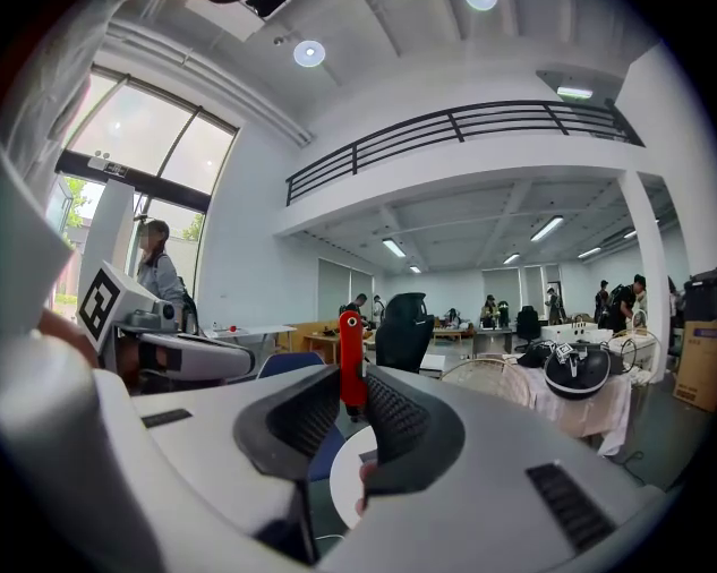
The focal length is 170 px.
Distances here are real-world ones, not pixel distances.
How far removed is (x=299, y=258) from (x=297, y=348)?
6.007 ft

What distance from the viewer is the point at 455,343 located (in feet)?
16.254

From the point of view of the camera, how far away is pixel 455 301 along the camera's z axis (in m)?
5.435

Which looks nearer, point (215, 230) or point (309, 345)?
point (215, 230)

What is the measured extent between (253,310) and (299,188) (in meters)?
2.420

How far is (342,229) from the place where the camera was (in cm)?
340.7

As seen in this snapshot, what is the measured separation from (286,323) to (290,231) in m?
1.700

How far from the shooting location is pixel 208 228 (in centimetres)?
193.4

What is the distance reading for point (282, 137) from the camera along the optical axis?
296.1 cm

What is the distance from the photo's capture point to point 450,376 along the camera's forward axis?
272.7 centimetres

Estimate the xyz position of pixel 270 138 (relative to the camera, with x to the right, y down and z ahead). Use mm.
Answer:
(-1871, -3144, 2701)

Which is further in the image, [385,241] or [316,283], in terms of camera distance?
[316,283]

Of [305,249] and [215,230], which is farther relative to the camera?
[305,249]

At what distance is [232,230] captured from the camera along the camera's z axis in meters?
2.254

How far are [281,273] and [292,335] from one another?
1.215m

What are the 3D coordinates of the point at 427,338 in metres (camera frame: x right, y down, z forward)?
(0.446, 0.334, 1.041)

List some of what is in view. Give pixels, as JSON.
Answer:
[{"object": "slim red utility knife", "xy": [351, 350]}]

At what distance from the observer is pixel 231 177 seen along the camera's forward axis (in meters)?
2.158
